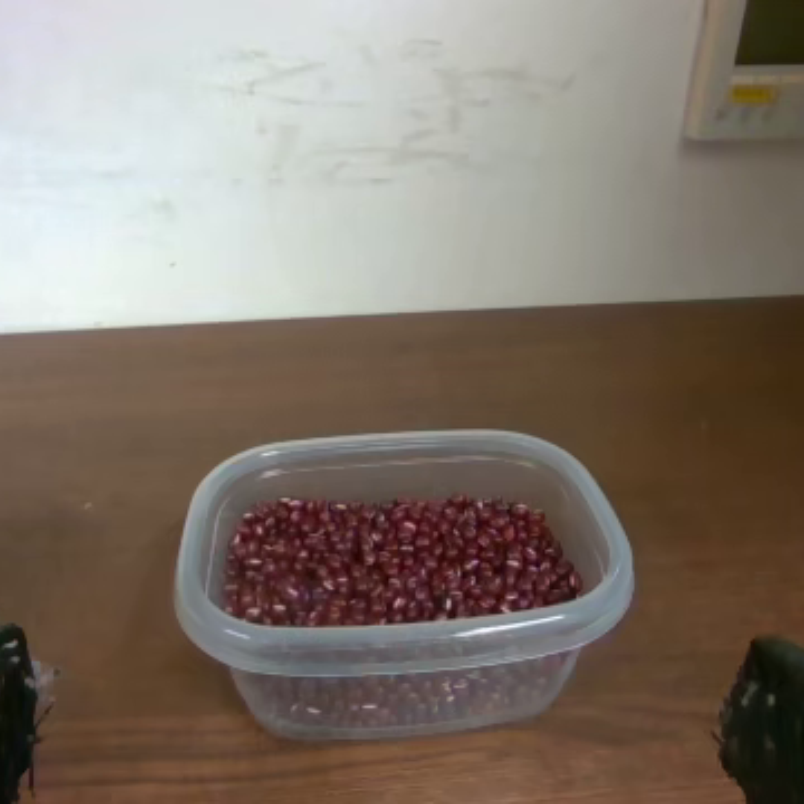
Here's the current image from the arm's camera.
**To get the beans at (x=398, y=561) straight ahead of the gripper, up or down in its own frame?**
down

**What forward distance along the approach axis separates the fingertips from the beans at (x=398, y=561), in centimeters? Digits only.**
16.8

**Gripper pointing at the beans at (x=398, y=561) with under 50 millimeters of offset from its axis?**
Nope

